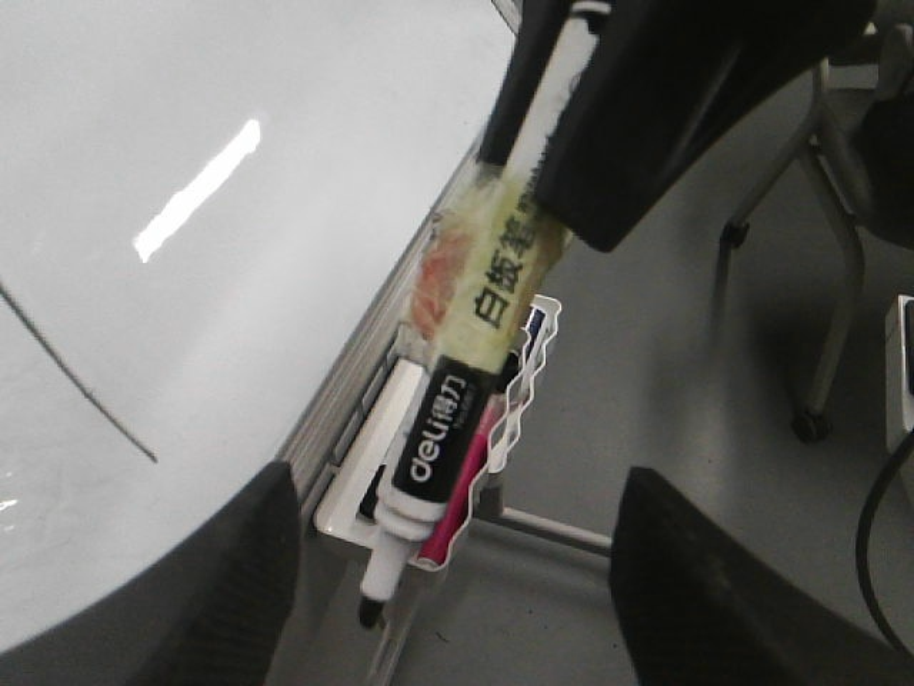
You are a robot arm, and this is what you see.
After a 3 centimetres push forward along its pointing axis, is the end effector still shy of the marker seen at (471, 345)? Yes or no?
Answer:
yes
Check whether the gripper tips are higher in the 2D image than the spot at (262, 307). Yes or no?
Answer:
no
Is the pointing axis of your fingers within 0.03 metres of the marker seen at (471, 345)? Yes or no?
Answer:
yes
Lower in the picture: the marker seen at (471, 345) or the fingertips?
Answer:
the fingertips
